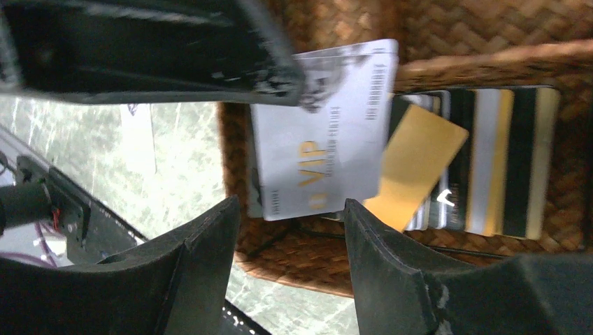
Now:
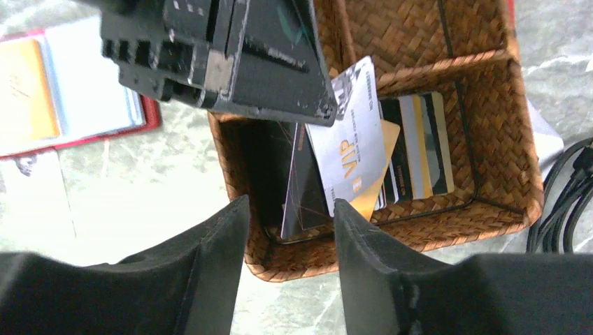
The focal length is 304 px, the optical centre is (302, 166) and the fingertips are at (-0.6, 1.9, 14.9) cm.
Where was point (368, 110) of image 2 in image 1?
[367, 108]
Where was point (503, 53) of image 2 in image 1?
out of view
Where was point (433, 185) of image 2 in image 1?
[506, 223]
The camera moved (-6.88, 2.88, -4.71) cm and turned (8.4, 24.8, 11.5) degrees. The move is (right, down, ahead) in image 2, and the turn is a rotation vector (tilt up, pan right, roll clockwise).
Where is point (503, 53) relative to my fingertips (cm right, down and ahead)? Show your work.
In image 1: out of view, so can't triangulate
Estimated depth ≈ 17.9 cm
Right of the camera ≈ 12.0 cm
Down from the camera ≈ -6.7 cm
From the fingertips = (right, down, depth) - fingertips = (12.0, -6.7, 17.9) - (-0.6, 1.9, 14.9) = (12.6, -8.6, 3.0) cm
Would the fingertips close on that exact spot? no
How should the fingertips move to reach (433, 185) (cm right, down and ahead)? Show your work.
In image 1: (506, 223)
Lens distortion: small
Without the rotation = (506, 223) rotated by (-8.4, -24.8, -11.5) degrees = (364, 233)
Shift in x = 364 - 433 = -69 px
Pixels from centre = 364 - 302 = 62 px
Depth = (focal length · move right - pixels from centre · move ahead) / shift = (304 · (-6.88) - 62 · (-4.71)) / (-69) = (-2091.52 - (-292.02)) / (-69) = -1799.5 / (-69) = 26.1 cm
Right of the camera ≈ 11.4 cm
Down from the camera ≈ 1.7 cm
From the fingertips = (right, down, depth) - fingertips = (11.4, 1.7, 26.1) - (-0.6, 1.9, 14.9) = (12.0, -0.2, 11.2) cm
Would the fingertips close on that exact spot? no
